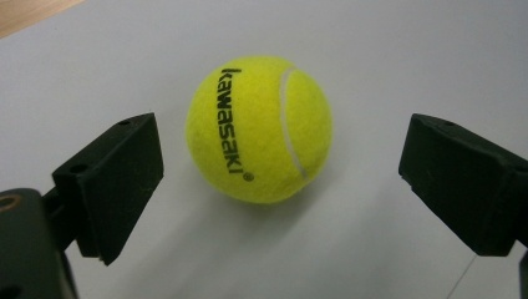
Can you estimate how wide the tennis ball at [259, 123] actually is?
The real-world width of the tennis ball at [259, 123] is close to 5.8 cm.
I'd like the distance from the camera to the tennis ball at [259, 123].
The estimated depth of the tennis ball at [259, 123] from the camera is 9.3 cm.
